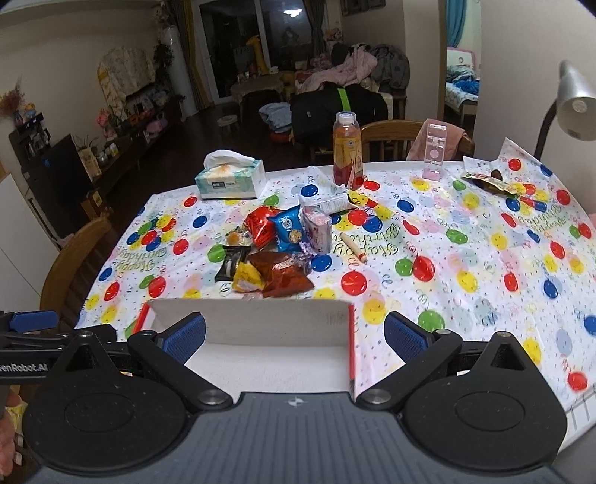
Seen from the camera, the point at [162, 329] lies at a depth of 0.37 m.
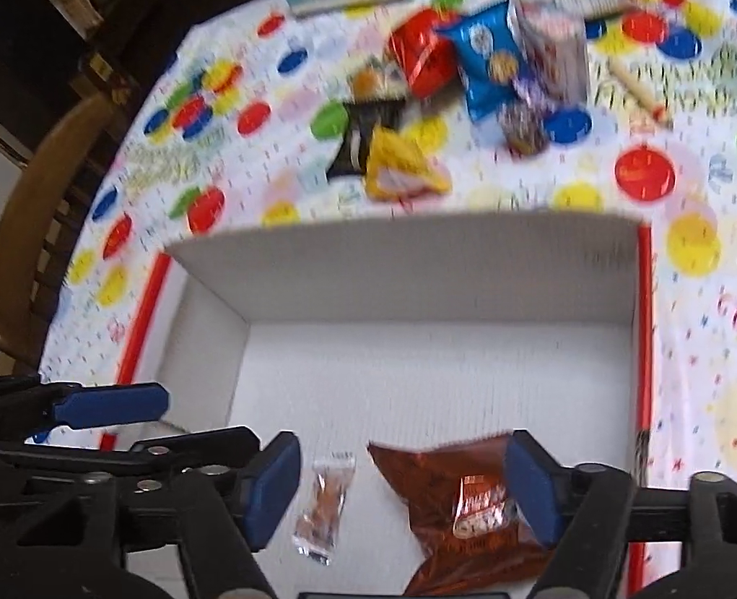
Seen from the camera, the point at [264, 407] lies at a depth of 0.37 m.
